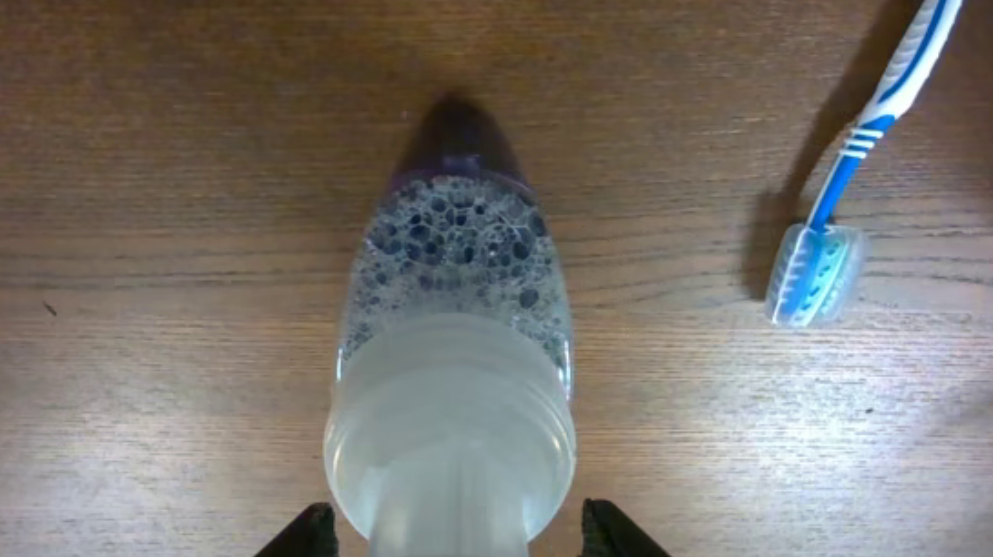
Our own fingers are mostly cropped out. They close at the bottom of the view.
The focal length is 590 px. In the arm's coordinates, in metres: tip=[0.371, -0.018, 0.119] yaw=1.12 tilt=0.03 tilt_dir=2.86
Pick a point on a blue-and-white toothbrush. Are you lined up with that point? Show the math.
Blue-and-white toothbrush: pixel (818, 264)
Where the gripper would land: (467, 269)
Error right in the picture ≈ 0.116 m
Error up in the picture ≈ 0.010 m
Picture right, in the arm's axes = (cos(yaw), sin(yaw)) = (cos(1.12), sin(1.12)) = (0.436, 0.900)
Picture up, in the arm's axes = (-sin(yaw), cos(yaw)) = (-0.900, 0.436)
Move = error right × picture right + error up × picture up = 0.116 × (0.436, 0.900) + 0.010 × (-0.900, 0.436) = (0.042, 0.109) m
Goal = tip + move = (0.371, -0.018) + (0.042, 0.109) = (0.413, 0.091) m
Length of the move = √(0.042² + 0.109²) = 0.117 m
Lined up (within 0.02 m)? 0.117 ≥ 0.02, so no
